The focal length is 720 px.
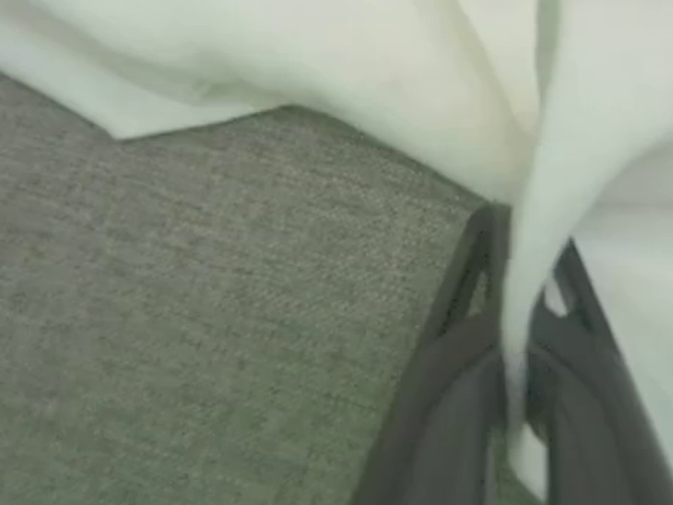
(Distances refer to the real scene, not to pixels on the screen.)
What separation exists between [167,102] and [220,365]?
44 millimetres

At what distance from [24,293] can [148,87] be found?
0.120ft

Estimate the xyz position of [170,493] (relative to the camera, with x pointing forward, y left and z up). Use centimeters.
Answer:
(10.9, 2.2, -3.3)

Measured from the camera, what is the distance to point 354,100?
0.117 meters

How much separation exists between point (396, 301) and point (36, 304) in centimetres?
5.3

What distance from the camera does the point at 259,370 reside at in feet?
0.368

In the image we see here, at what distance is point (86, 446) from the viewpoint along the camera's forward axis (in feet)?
0.369

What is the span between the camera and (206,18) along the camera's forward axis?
114 mm

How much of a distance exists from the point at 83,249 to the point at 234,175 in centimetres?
2.5

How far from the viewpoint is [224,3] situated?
0.114 meters

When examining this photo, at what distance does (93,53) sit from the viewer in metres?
0.122

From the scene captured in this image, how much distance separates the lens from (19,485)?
0.112 meters

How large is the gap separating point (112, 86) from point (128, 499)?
63 millimetres

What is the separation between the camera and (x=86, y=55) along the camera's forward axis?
12.3 centimetres

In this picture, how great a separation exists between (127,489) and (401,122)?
66 mm

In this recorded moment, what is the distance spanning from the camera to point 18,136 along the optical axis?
0.416 ft

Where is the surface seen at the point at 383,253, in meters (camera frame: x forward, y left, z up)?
(0.115, -0.007, 0.000)

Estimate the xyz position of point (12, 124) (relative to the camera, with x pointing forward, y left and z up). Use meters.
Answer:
(0.127, 0.052, 0.021)
